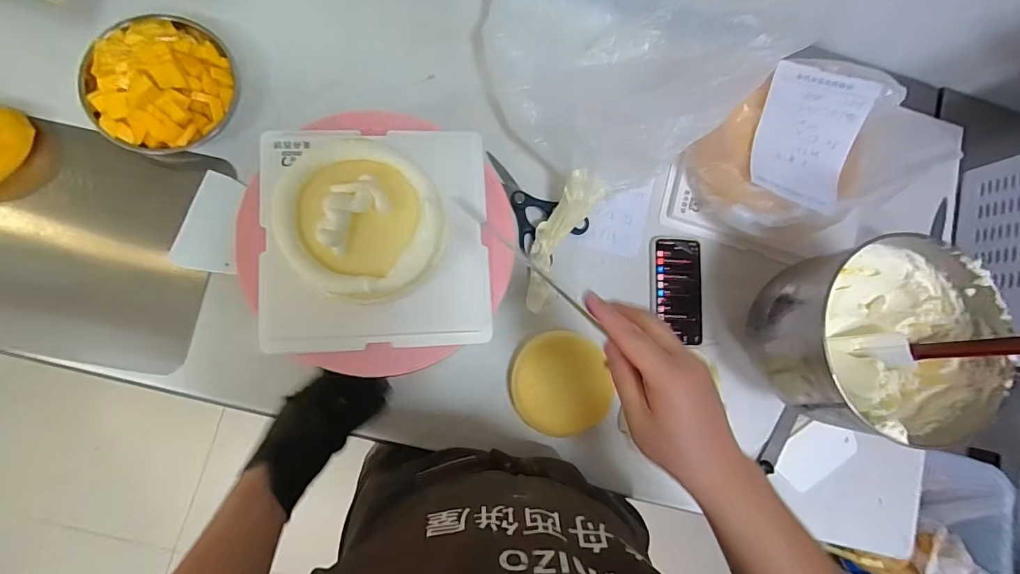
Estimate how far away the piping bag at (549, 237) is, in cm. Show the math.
Opposite edges: (597, 177), (526, 306)
Physical size across the view ~ 20.7 cm
Size in pixels = sqrt((597 - 526)**2 + (306 - 177)**2) = 147 px
Focal length ~ 440 px
Depth = focal length * physical size / size in pixels = 440 * 20.7 / 147 = 62.0 cm
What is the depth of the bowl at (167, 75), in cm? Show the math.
Opposite edges: (77, 83), (236, 83)
Physical size across the view ~ 20.8 cm
Size in pixels = 236 - 77 = 159 px
Depth = focal length * physical size / size in pixels = 440 * 20.8 / 159 = 57.6 cm
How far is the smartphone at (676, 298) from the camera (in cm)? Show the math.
Opposite edges: (683, 238), (684, 344)
Physical size across the view ~ 16.1 cm
Size in pixels = sqrt((684 - 683)**2 + (344 - 238)**2) = 106 px
Depth = focal length * physical size / size in pixels = 440 * 16.1 / 106 = 66.8 cm
